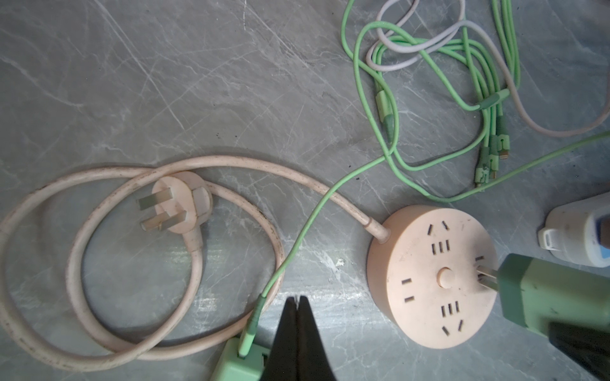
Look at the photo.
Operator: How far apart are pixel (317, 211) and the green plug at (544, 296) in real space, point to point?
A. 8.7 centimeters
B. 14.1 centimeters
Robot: B. 14.1 centimeters
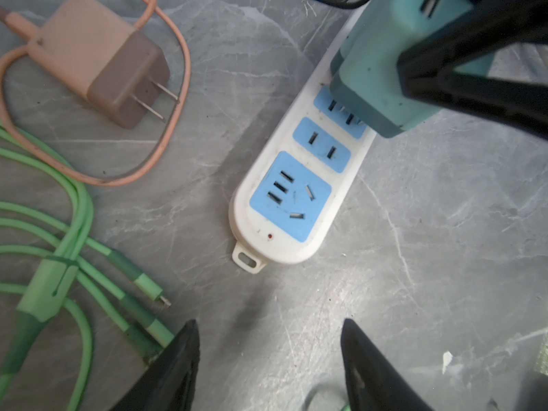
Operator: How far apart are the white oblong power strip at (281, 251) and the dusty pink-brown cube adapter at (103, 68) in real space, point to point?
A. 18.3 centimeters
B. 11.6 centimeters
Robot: B. 11.6 centimeters
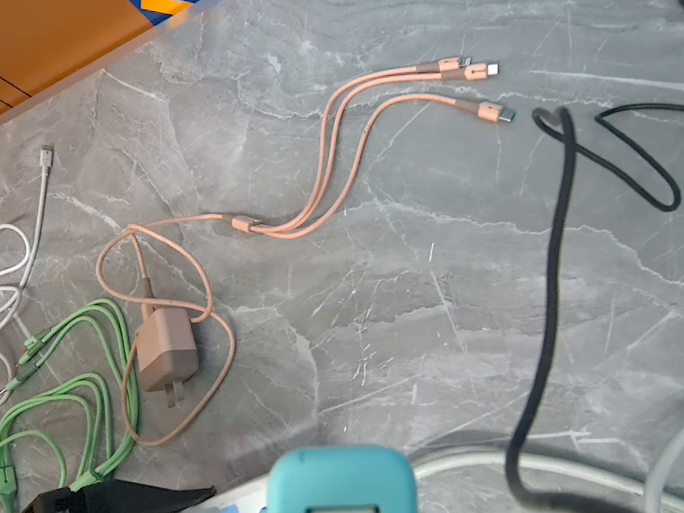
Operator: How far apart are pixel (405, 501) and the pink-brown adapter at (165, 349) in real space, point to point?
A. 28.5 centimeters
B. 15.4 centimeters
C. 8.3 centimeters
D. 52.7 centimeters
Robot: A. 28.5 centimeters
